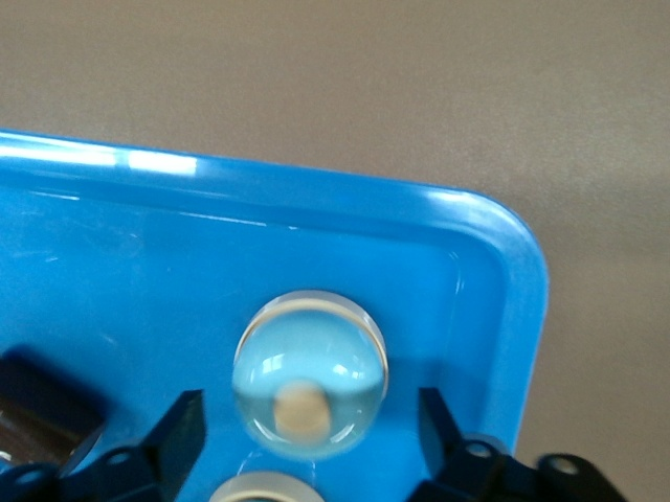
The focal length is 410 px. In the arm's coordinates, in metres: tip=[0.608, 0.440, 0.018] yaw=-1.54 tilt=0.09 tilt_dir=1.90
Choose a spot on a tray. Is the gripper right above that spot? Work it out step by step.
Tray: at (142, 256)
Spot straight below the gripper: (310, 399)
Gap right in the picture ≈ -0.075 m
Gap up in the picture ≈ 0.056 m
Picture right, in the arm's axes = (cos(yaw), sin(yaw)) = (cos(-1.54), sin(-1.54)) = (0.031, -1.000)
Picture up, in the arm's axes = (-sin(yaw), cos(yaw)) = (1.000, 0.031)
Move = gap right × picture right + gap up × picture up = -0.075 × (0.031, -1.000) + 0.056 × (1.000, 0.031) = (0.054, 0.077) m
Target = tip + move = (0.608, 0.440) + (0.054, 0.077) = (0.662, 0.517) m
Length of the move = √(0.054² + 0.077²) = 0.094 m
Lined up (within 0.02 m)? 0.094 ≥ 0.02, so no
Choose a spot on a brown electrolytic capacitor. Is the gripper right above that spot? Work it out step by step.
Brown electrolytic capacitor: at (49, 426)
Spot straight below the gripper: (310, 399)
Gap right in the picture ≈ -0.113 m
Gap up in the picture ≈ -0.016 m
Picture right, in the arm's axes = (cos(yaw), sin(yaw)) = (cos(-1.54), sin(-1.54)) = (0.031, -1.000)
Picture up, in the arm's axes = (-sin(yaw), cos(yaw)) = (1.000, 0.031)
Move = gap right × picture right + gap up × picture up = -0.113 × (0.031, -1.000) + (-0.016) × (1.000, 0.031) = (-0.020, 0.113) m
Target = tip + move = (0.608, 0.440) + (-0.020, 0.113) = (0.588, 0.553) m
Length of the move = √((-0.020)² + 0.113²) = 0.115 m
Lined up (within 0.02 m)? 0.115 ≥ 0.02, so no
